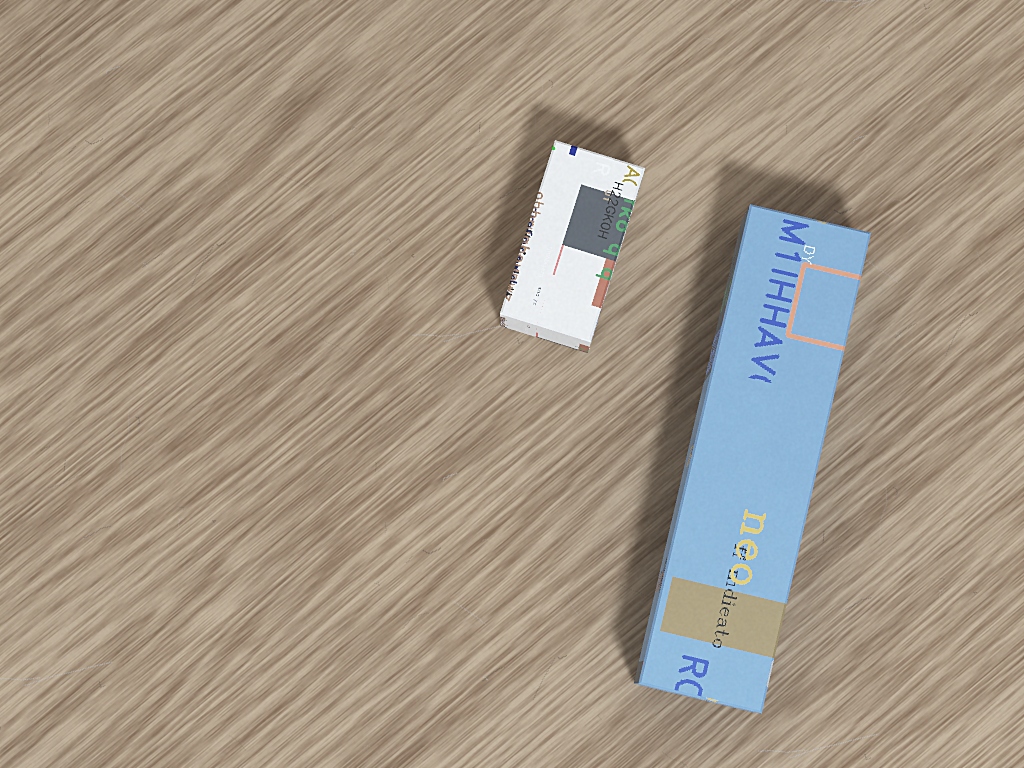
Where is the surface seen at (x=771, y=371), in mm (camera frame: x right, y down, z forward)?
(91, -4, 957)

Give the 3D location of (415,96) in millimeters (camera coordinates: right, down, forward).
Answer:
(-36, -107, 1007)

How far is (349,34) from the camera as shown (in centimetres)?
101.0

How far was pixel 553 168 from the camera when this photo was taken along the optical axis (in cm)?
97.0

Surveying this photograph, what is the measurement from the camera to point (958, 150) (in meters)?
1.005

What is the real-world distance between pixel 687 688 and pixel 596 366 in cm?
12.7

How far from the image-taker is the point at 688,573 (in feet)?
3.115

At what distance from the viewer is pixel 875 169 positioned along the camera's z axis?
100.4 cm

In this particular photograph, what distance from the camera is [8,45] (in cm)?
100.9

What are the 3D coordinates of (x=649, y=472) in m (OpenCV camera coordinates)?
(0.050, 0.032, 0.992)

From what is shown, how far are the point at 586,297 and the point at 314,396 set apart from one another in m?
0.109

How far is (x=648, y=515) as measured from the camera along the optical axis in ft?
3.249

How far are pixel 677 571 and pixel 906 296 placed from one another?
0.460ft

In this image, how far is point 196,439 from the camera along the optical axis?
3.259 ft

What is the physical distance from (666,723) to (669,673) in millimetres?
43

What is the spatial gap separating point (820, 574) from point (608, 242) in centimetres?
14.4

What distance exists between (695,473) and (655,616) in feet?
0.171

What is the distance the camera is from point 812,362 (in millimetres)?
958
